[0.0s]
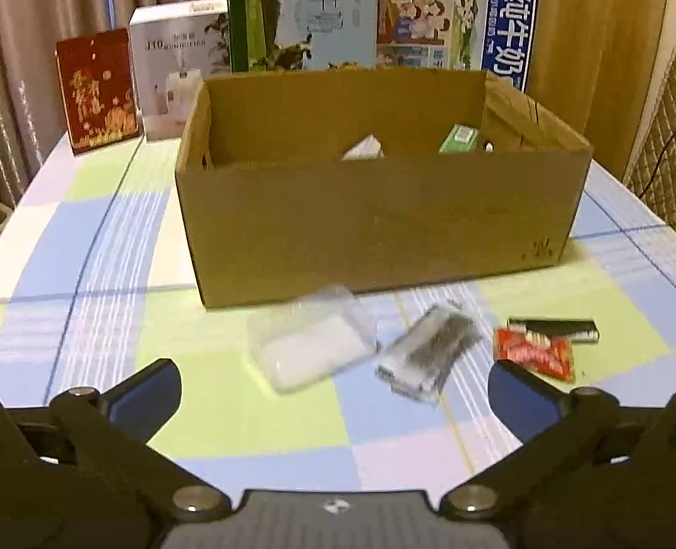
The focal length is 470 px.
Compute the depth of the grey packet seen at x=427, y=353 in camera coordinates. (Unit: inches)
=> 12.8
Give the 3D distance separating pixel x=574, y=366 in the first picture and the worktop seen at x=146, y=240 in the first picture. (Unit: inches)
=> 16.5
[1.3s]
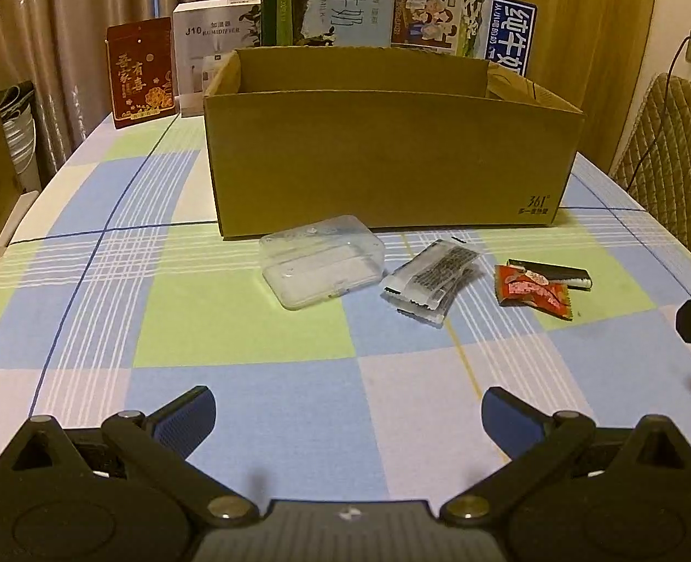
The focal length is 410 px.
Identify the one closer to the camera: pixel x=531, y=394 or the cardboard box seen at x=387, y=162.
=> pixel x=531, y=394
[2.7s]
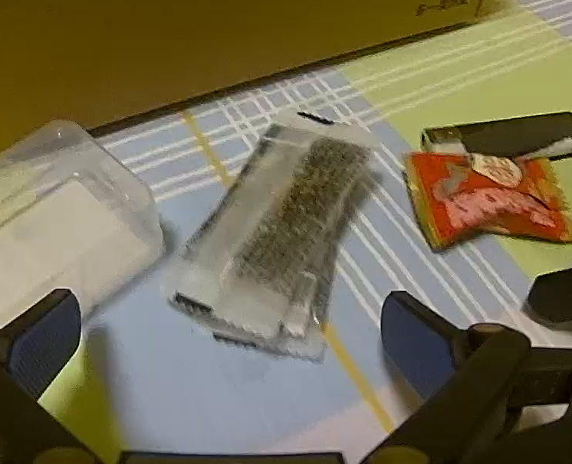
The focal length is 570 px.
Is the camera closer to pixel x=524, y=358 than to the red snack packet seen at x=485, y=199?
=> yep
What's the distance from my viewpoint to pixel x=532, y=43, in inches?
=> 11.4
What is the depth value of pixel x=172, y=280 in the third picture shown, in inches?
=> 6.8
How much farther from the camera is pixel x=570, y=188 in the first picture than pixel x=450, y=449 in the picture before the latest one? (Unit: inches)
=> 6.3
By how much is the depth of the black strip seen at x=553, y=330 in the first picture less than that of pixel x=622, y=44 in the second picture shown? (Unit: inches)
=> 14.9
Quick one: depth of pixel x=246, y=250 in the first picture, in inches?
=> 13.8
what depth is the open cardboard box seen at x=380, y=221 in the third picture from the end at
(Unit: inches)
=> 13.9
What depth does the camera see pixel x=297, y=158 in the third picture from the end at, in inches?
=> 21.1
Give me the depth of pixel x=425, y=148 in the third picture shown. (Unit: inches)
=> 9.0
